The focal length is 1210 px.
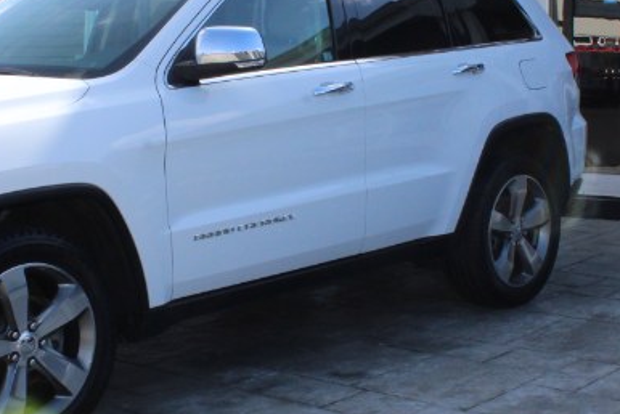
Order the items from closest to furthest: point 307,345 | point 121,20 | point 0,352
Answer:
point 0,352 → point 121,20 → point 307,345

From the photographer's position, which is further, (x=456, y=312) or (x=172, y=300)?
(x=456, y=312)

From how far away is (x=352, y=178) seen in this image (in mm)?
5273

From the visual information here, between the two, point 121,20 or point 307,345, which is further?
point 307,345

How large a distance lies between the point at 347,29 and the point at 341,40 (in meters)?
0.08

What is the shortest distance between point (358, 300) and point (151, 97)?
262 cm

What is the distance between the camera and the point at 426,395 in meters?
5.03

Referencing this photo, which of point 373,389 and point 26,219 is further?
point 373,389

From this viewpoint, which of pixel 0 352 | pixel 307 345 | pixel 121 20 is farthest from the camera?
pixel 307 345

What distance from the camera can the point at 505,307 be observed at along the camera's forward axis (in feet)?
21.0

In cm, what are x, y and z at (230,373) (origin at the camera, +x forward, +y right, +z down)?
(537, -35, 73)

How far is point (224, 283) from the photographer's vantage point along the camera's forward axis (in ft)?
15.5

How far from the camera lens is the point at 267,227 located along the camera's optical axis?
4.86m

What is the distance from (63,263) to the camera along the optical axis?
4.19 m

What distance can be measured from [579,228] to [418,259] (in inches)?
137

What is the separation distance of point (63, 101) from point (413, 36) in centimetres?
211

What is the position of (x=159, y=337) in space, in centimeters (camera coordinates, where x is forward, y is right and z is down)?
(606, -75, 66)

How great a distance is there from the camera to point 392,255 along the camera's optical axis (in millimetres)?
5606

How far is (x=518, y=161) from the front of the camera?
629 centimetres

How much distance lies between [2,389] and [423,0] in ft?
9.63

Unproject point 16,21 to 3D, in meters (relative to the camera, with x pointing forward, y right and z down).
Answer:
(5.14, -1.27, -0.80)

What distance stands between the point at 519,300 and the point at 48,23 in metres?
2.89

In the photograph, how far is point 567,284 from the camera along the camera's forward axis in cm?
715
